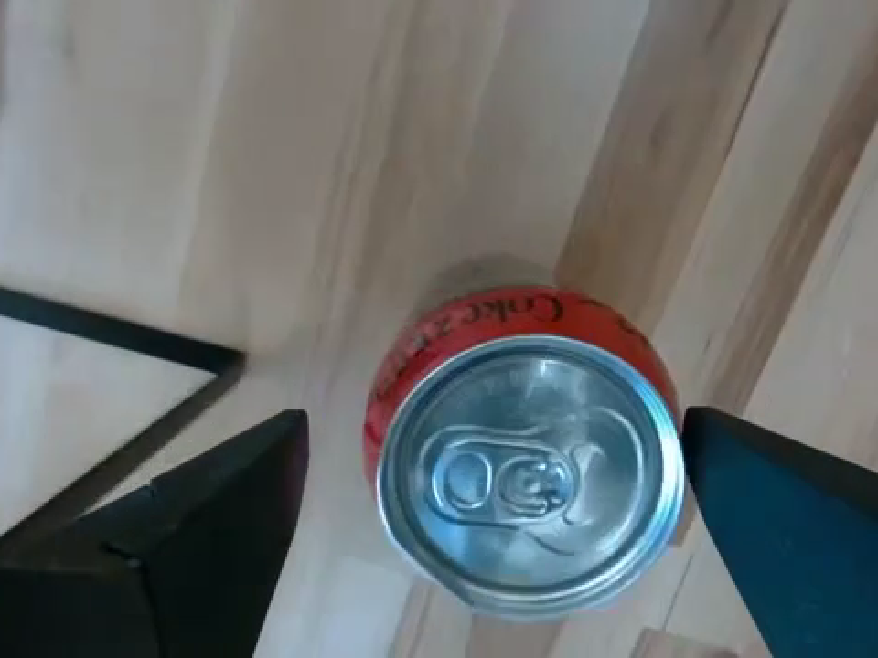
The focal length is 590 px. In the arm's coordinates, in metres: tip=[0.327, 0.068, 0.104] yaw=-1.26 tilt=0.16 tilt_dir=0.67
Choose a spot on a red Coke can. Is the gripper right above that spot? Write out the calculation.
Red Coke can: pixel (525, 479)
Going straight down, the gripper lands at: (501, 438)
Error right in the image ≈ 0.003 m
Error up in the image ≈ -0.003 m
Image right, in the arm's axes = (cos(yaw), sin(yaw)) = (cos(-1.26), sin(-1.26)) = (0.306, -0.952)
Image up, in the arm's axes = (-sin(yaw), cos(yaw)) = (0.952, 0.306)
Move = error right × image right + error up × image up = 0.003 × (0.306, -0.952) + (-0.003) × (0.952, 0.306) = (-0.002, -0.004) m
New position = tip + move = (0.327, 0.068) + (-0.002, -0.004) = (0.325, 0.064) m
Distance to move = √((-0.002)² + (-0.004)²) = 0.004 m
Lined up (within 0.02 m)? 0.004 < 0.02, so yes
